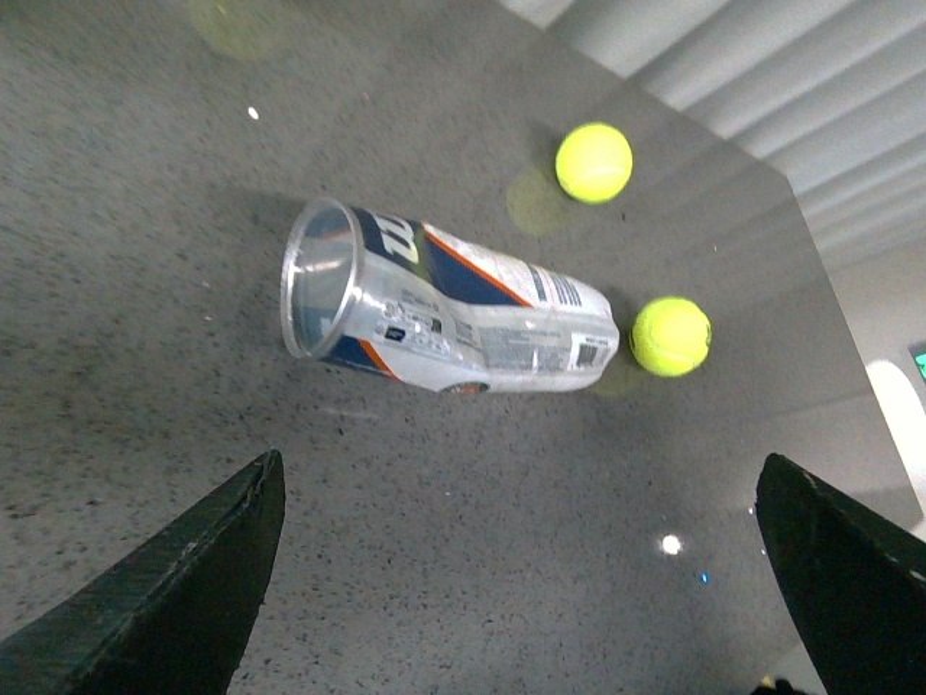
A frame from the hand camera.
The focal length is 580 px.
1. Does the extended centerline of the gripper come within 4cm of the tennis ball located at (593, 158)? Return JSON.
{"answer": false}
